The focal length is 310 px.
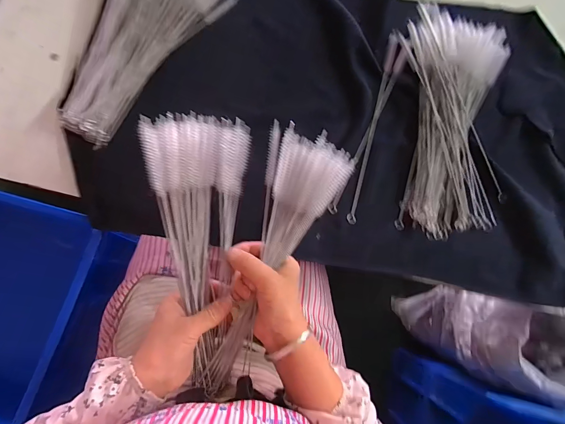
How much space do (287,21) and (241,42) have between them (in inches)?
3.07

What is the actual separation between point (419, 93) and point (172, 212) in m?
0.39

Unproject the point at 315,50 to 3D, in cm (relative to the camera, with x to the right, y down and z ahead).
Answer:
(5.1, -24.8, 48.1)

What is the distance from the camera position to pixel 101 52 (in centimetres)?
42.4

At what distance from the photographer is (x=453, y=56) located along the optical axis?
453 millimetres

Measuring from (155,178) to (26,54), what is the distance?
330 mm

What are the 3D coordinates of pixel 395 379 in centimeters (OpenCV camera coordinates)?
(34.1, 50.6, 94.6)

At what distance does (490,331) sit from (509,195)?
0.41m

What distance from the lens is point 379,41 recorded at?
0.48 m

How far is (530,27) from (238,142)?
0.52 metres

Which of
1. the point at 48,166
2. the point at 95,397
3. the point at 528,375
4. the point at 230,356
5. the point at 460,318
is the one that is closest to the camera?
the point at 95,397

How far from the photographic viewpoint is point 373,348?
102.6 cm

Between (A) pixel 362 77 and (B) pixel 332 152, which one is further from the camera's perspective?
(A) pixel 362 77

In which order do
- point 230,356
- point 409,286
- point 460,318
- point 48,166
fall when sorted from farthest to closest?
point 409,286, point 460,318, point 48,166, point 230,356

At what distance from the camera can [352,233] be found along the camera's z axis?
1.419ft

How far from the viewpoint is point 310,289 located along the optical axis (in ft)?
1.60

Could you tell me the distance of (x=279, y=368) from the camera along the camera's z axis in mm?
340

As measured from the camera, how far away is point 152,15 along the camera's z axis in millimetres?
434

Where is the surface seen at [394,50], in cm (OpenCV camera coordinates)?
(17.2, -24.8, 48.2)

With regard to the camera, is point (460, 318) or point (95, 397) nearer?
point (95, 397)

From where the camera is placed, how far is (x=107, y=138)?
42.2cm

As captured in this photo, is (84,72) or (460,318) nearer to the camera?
(84,72)

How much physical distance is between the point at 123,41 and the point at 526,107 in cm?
59.4
